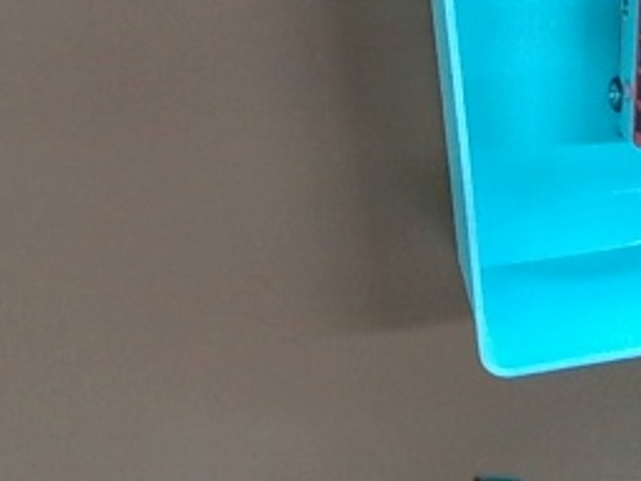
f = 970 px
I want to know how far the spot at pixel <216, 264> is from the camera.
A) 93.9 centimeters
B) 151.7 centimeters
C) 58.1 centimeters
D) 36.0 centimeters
C
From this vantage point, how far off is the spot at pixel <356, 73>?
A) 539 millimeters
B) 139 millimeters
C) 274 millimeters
A
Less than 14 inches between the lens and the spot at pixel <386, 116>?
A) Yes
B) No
B
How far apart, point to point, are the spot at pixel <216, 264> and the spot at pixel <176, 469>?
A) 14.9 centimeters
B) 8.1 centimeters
A
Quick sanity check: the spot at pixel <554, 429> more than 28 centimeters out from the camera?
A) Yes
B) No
A
